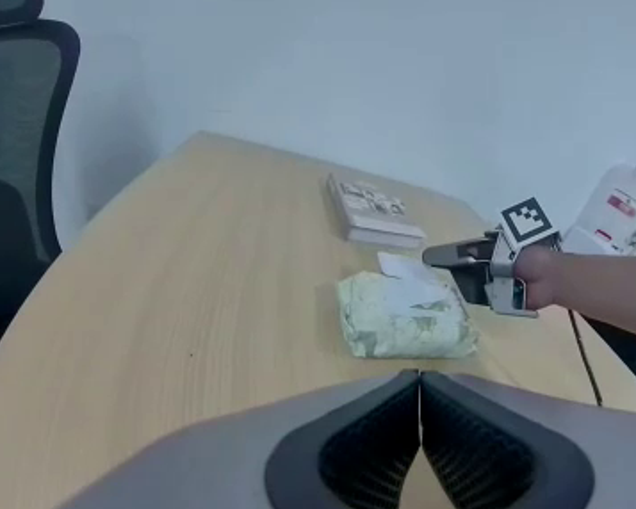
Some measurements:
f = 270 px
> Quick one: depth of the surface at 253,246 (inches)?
16.8 in, roughly.
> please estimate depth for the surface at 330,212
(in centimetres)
I'd say 57.7 cm.
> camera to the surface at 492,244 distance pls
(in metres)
That's 0.302 m.
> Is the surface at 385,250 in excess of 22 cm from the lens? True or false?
true
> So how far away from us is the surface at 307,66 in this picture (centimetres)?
Estimated at 71.4 cm.
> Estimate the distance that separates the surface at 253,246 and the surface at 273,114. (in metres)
roughly 0.549 m
